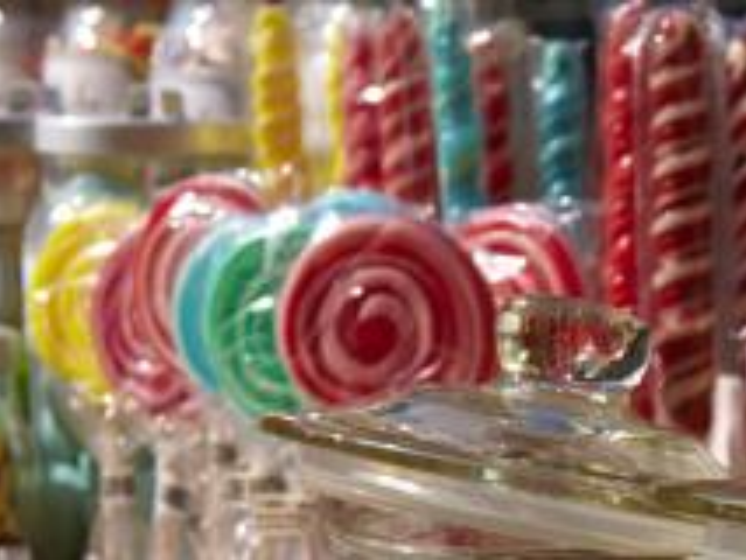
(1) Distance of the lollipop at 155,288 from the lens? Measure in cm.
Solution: 151.4 centimetres.
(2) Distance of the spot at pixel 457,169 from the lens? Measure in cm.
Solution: 155.6 centimetres.
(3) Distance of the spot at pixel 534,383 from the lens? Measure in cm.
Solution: 110.8 centimetres.
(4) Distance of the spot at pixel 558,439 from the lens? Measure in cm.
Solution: 108.5 centimetres.
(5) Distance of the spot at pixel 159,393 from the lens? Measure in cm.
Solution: 153.4 centimetres.
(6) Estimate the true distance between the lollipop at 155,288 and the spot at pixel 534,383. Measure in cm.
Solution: 43.8 centimetres.
